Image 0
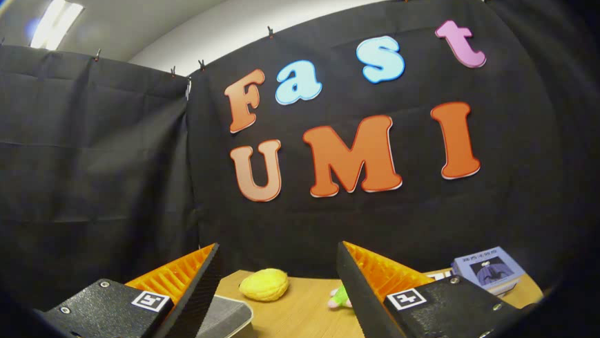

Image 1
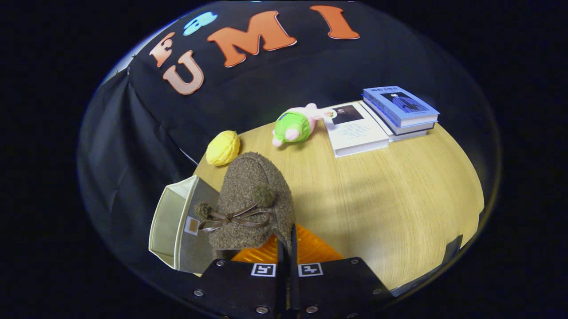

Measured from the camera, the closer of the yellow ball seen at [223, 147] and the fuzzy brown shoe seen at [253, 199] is the fuzzy brown shoe.
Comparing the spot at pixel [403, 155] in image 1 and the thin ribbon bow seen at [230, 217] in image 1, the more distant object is the spot at pixel [403, 155] in image 1.
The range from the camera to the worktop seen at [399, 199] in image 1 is 23.4 cm.
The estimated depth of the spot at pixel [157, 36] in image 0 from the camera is 243.5 cm.
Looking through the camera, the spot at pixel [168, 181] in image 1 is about 77.7 cm away.
